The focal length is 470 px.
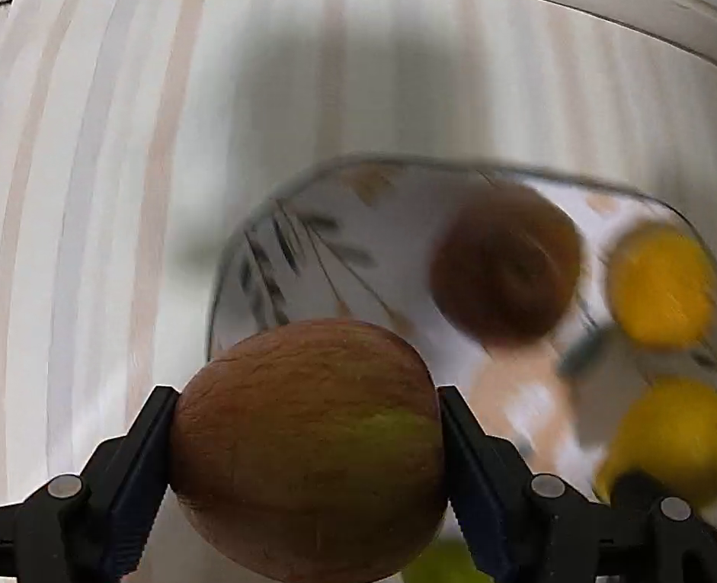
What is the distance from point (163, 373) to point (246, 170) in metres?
0.105

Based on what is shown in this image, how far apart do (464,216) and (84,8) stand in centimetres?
25.6

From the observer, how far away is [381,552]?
0.282 feet

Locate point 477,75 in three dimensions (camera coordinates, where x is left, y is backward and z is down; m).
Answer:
(-0.069, -0.235, -0.118)

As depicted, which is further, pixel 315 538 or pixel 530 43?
pixel 530 43

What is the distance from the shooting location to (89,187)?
20.5 cm

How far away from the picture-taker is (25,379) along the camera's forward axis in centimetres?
19.1

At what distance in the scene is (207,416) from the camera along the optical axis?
0.292 ft

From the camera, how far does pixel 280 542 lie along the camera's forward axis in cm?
8.2

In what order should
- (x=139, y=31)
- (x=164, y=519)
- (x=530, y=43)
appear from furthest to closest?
(x=530, y=43)
(x=139, y=31)
(x=164, y=519)

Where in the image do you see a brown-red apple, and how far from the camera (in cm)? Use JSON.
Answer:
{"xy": [309, 450], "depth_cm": 8.1}

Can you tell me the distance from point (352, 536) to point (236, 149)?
0.614ft

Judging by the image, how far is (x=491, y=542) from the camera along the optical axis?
0.074 meters

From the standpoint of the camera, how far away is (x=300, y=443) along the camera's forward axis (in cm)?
8.2

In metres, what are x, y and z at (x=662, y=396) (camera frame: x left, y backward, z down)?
(-0.122, -0.155, 0.043)

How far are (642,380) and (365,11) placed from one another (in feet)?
0.844

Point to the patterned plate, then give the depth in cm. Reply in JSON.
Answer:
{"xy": [292, 256], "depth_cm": 19.9}

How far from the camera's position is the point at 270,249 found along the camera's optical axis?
0.630 feet
